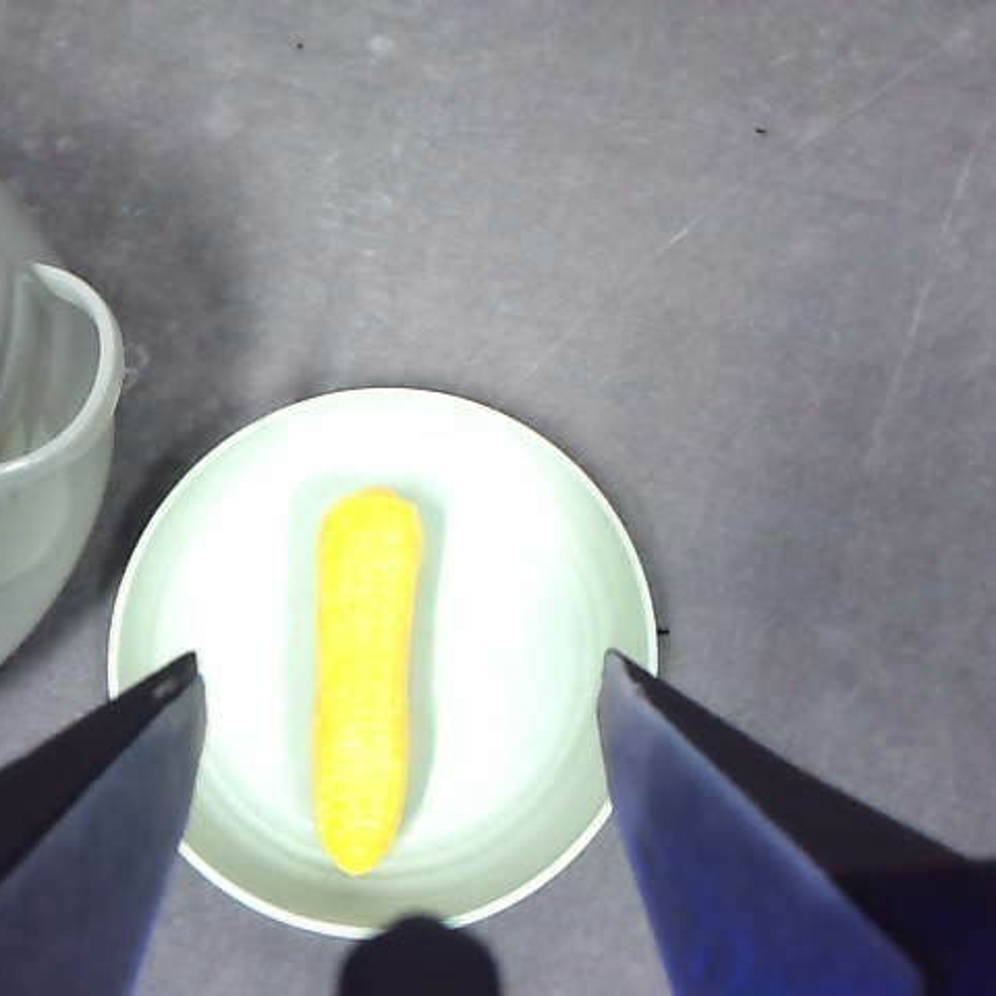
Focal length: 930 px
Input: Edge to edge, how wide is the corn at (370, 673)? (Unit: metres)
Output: 0.035 m.
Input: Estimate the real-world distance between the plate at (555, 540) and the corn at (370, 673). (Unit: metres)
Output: 0.095 m.
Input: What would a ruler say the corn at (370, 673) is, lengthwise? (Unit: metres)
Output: 0.134 m.
